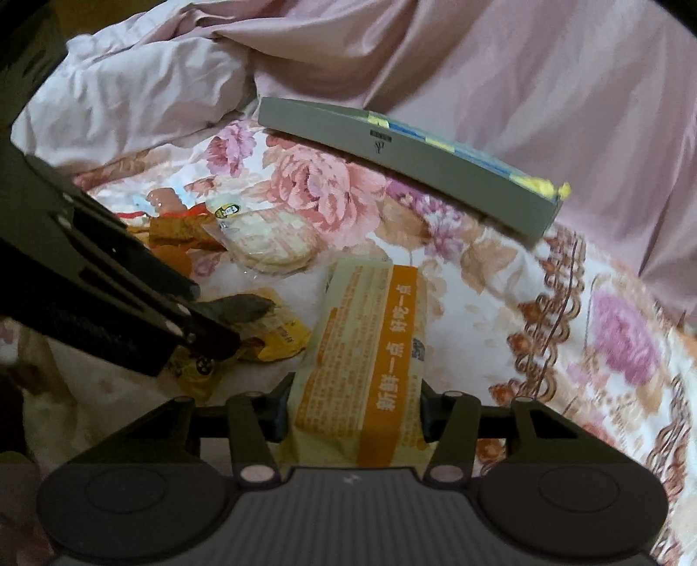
Query: how far away is the orange-and-cream wrapped bread seen at (370, 353) from the spot at (539, 205)
Result: 19.1 centimeters
Query: The orange-and-cream wrapped bread seen at (370, 353) is how far from the camera?
Result: 11.9 centimeters
Query: closer to camera: the spot at (539, 205) or the spot at (153, 125)?
Result: the spot at (539, 205)
Query: From the camera, how far is the spot at (333, 99)?
Result: 49.1 centimeters
Query: Say whether the spot at (238, 62) is located less than 65 centimeters from the camera that shot this.
Result: yes
Query: Verify: the spot at (441, 126) has smaller depth from the camera than the spot at (284, 428).
Result: no
Query: how far between the spot at (441, 126) and the spot at (238, 62)
Result: 37.2 centimeters
Query: how far away is the spot at (285, 370) from the camera in this shot
Result: 19.1 centimeters
